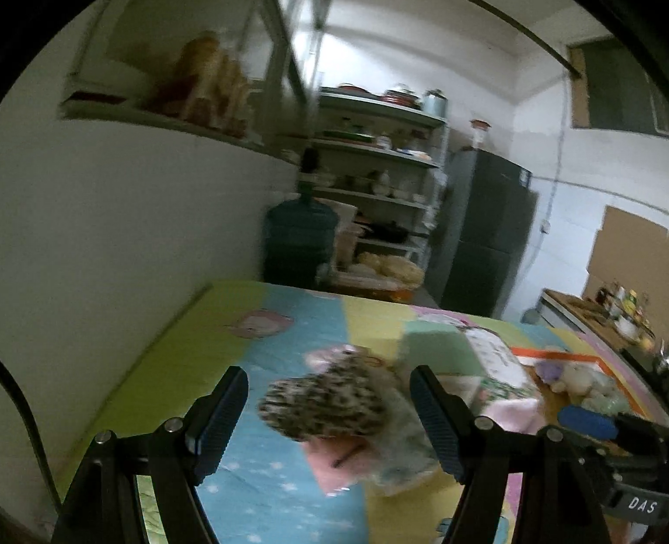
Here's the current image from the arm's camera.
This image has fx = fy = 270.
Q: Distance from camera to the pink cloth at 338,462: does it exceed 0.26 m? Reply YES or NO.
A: NO.
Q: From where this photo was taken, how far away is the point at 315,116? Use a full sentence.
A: The point at 315,116 sits 1.911 m from the camera.
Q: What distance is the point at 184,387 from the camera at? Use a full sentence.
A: The point at 184,387 lies at roughly 0.219 m from the camera.
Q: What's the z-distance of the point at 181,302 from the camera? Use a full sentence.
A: The estimated depth of the point at 181,302 from the camera is 0.360 m.
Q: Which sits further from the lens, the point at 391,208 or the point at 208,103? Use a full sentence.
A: From the camera's viewpoint, the farther of the point at 208,103 and the point at 391,208 is the point at 391,208.
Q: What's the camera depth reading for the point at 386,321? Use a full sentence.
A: The point at 386,321 has a depth from the camera of 0.412 m.
